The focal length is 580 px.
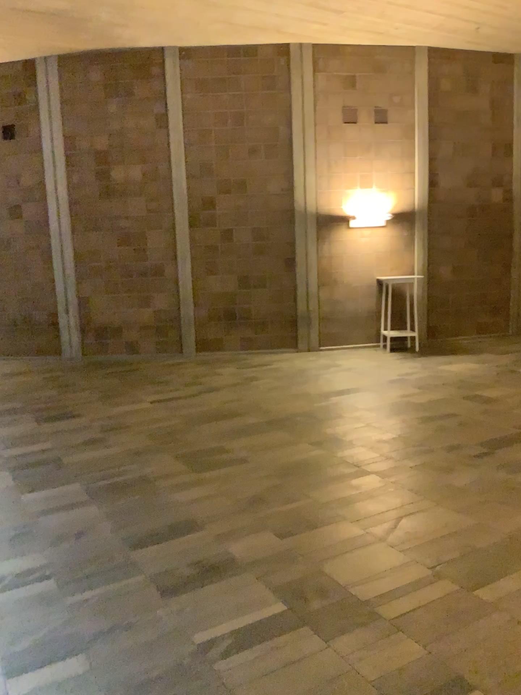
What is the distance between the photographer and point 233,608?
259 cm

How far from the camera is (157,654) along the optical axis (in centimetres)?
231

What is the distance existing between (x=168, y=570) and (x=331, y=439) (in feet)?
7.35

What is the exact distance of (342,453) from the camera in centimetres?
454

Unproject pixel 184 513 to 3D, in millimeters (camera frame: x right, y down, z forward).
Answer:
(-461, 1066, 3568)

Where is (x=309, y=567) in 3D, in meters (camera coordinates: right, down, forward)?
(0.25, 1.14, 2.90)

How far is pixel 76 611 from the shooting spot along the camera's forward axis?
2.62 meters

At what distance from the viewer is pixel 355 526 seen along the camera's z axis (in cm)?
331

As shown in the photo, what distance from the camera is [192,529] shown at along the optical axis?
3.35 m

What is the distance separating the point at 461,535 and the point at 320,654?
4.16ft

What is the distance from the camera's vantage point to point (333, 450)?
4613 millimetres

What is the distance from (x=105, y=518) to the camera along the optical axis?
3537 millimetres

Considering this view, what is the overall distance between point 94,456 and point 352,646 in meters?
2.90

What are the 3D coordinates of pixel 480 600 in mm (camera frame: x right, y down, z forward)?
(985, 1159, 2584)

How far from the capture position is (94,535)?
3336mm
